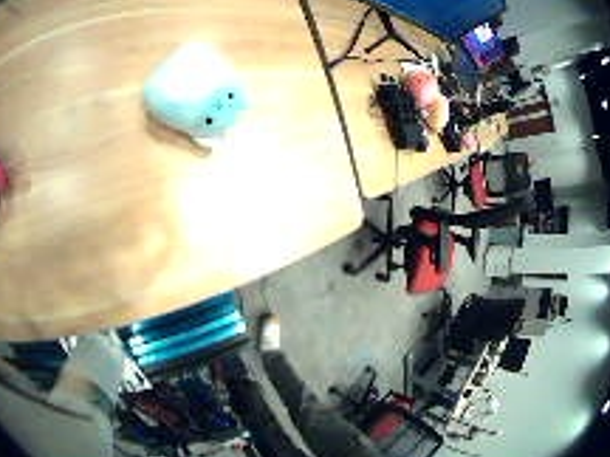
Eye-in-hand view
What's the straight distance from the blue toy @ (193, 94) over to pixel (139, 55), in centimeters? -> About 16.8cm.
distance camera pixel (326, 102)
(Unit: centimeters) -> About 36.2cm.
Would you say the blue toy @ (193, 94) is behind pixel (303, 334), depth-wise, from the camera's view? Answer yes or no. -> No.
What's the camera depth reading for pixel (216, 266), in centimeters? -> About 29.8cm.
